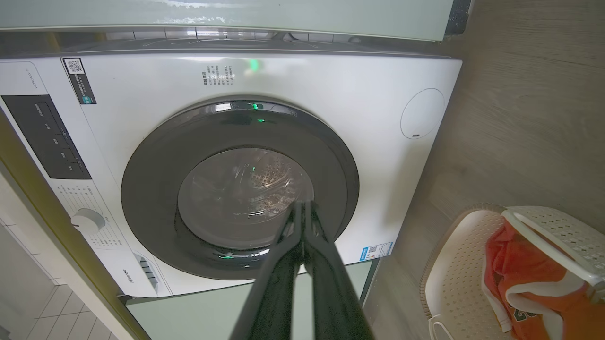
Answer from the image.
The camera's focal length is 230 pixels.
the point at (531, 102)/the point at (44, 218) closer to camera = the point at (531, 102)
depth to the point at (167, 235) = 47.1 cm
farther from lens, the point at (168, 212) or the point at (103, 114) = the point at (168, 212)
